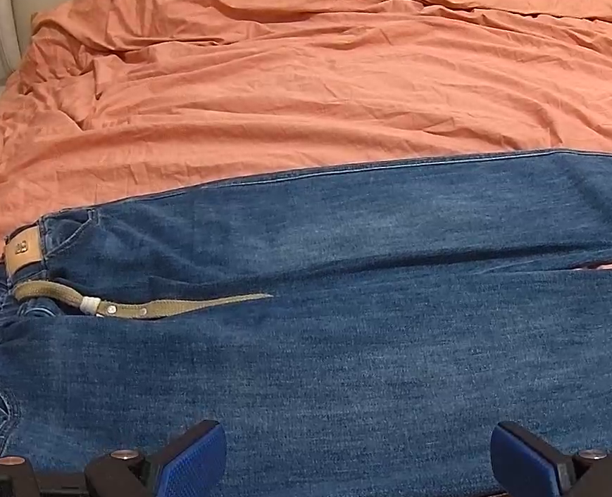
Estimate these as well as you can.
- What's farther from the viewpoint: the bed at (285, 66) or the pants at (356, 369)?
- The bed
- Estimate, in the real 3D scene, the distance from the khaki belt at (158, 307) to the pants at (356, 369).
- About 18.5cm
- Which sits closer to the camera, point (490, 108) or point (92, 18), in this frame?
- Point (490, 108)
